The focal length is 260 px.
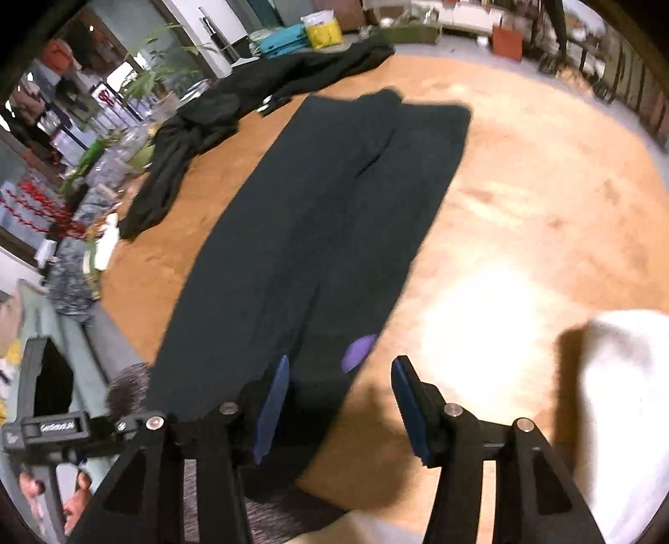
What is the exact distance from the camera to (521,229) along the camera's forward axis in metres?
0.201

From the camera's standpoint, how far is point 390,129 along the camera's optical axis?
10.40 inches

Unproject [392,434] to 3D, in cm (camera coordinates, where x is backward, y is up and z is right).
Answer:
(-17.1, -11.3, 4.3)

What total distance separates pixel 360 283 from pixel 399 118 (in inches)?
8.98

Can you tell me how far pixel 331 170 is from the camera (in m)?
0.251

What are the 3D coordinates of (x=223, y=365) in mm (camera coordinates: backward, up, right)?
(-207, -70, -101)

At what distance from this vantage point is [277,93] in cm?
37.2

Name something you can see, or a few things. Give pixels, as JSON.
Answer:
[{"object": "black trousers", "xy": [318, 234]}]

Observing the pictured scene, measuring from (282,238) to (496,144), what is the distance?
0.286m

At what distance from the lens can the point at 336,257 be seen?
0.219 m

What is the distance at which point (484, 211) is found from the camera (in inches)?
8.51

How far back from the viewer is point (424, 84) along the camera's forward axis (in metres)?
0.316

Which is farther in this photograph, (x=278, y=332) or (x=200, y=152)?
(x=200, y=152)

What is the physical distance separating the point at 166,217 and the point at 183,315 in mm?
192

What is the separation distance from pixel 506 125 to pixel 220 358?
0.452 m

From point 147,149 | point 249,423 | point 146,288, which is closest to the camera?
point 249,423

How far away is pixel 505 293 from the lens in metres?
0.186

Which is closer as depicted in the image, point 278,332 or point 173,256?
point 278,332
